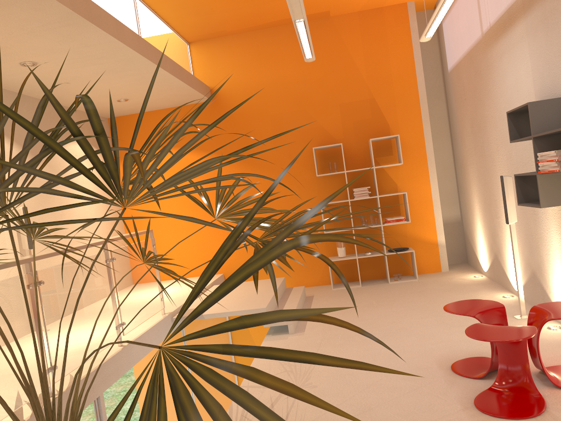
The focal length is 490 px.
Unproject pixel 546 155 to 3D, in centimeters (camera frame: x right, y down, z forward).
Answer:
(185, -38, 338)

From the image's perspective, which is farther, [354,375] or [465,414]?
[354,375]

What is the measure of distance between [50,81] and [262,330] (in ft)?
14.5

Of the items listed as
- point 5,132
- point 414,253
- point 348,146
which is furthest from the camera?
point 348,146

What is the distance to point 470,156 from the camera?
6276mm

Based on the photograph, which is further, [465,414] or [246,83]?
[246,83]

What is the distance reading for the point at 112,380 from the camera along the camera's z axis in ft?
12.3

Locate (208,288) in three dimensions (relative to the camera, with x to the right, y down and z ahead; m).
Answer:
(-0.97, 1.05, 6.52)

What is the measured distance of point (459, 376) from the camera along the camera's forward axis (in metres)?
3.39

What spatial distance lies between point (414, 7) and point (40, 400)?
649 centimetres

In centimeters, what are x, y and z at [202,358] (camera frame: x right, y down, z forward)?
(-17, 33, 107)

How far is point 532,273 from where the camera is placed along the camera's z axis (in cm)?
466

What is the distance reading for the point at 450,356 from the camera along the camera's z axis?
3.78 meters

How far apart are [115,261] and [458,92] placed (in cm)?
485

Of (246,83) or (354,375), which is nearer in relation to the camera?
(354,375)

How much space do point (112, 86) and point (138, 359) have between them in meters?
3.21

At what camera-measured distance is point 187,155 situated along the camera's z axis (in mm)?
7355

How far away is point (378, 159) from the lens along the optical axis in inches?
275

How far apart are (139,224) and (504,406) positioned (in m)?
5.89

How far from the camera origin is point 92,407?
138 inches

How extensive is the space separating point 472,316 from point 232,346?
2.65 metres

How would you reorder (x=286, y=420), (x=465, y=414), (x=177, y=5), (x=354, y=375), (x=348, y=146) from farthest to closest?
(x=348, y=146), (x=177, y=5), (x=354, y=375), (x=286, y=420), (x=465, y=414)

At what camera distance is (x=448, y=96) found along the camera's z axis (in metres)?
7.00
